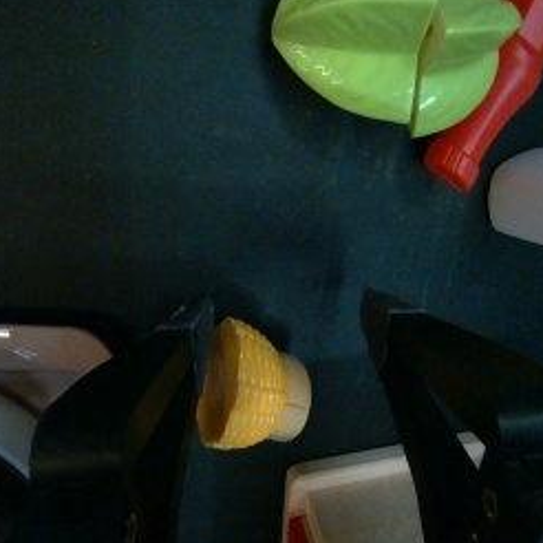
Which one is more in the foreground, the green leaf at (394, 49) or the bench at (144, 186)?
Answer: the green leaf
hey which is further back, pixel (345, 102) or pixel (316, 268)
Answer: pixel (316, 268)
At what distance from the camera does pixel (387, 367) appear?
Answer: ~125 millimetres
Quick one: depth of pixel (296, 497)?
Answer: ~179 millimetres
Need the camera-distance difference: pixel (387, 517) minus pixel (449, 431).
Answer: ~61 millimetres
